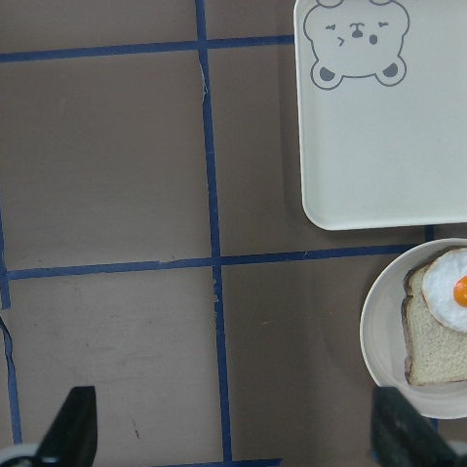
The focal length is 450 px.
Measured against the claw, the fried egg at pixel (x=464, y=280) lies right.
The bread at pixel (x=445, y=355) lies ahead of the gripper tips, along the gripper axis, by 324 mm.
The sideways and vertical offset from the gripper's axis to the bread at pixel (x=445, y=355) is 257 mm to the right and 110 mm down.
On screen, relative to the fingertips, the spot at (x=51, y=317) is higher.
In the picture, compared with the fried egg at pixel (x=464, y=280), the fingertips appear lower.
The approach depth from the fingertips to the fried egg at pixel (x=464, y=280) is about 320 mm.
